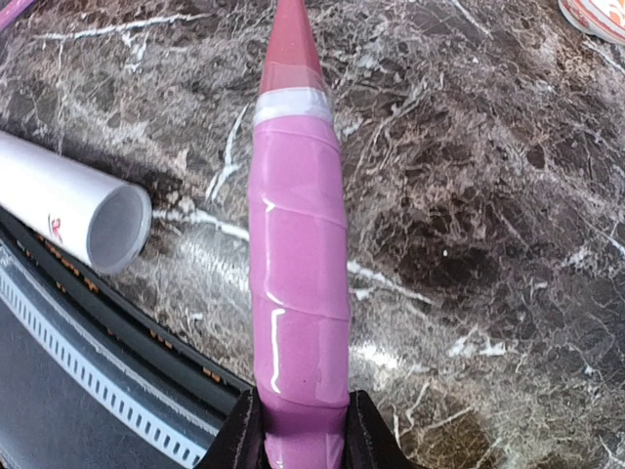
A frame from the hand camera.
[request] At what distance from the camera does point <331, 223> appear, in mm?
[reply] Estimated at 80 mm.
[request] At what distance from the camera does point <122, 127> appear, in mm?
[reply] Estimated at 246 mm.
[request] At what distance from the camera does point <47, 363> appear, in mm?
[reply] Estimated at 278 mm.
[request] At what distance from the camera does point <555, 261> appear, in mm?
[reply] Estimated at 186 mm.
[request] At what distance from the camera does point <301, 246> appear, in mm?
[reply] Estimated at 78 mm.
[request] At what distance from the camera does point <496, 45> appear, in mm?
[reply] Estimated at 186 mm.
